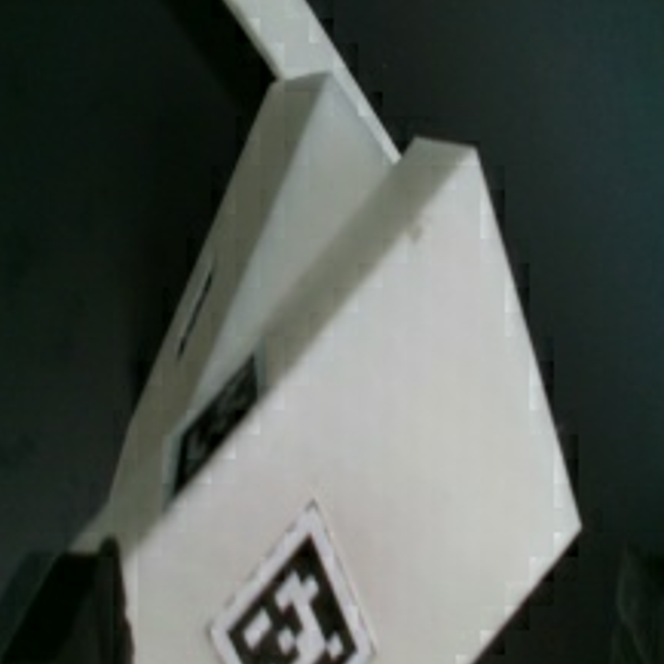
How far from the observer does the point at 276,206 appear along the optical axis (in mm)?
117

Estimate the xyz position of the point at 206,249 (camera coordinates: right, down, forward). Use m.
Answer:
(-0.058, -0.022, 0.226)

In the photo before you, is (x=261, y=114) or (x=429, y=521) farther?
(x=261, y=114)

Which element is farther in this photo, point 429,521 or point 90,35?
point 90,35

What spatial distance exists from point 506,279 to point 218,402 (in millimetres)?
63

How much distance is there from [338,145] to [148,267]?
15.7 cm

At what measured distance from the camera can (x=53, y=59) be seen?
8.71 inches

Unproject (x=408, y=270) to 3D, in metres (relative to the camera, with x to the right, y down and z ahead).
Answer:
(0.015, -0.007, 0.092)

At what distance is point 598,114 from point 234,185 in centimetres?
21.6

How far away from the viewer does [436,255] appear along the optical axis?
0.305ft

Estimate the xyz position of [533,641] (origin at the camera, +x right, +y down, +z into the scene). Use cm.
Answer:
(13.9, 12.0, 33.3)

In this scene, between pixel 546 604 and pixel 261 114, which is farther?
pixel 546 604

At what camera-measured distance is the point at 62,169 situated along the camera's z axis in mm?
228

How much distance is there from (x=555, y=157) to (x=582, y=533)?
0.149 m

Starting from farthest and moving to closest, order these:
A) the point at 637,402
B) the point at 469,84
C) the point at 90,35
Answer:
the point at 637,402
the point at 469,84
the point at 90,35

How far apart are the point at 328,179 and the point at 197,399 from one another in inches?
1.72

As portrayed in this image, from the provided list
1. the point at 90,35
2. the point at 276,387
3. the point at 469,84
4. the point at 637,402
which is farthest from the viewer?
the point at 637,402

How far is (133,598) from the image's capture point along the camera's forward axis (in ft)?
0.296

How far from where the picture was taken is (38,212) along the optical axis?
229 mm

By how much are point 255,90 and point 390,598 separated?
179 millimetres

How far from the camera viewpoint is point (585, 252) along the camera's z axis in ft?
0.977

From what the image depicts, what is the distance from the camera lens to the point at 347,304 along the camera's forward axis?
3.59 inches

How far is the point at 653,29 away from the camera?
11.32 inches
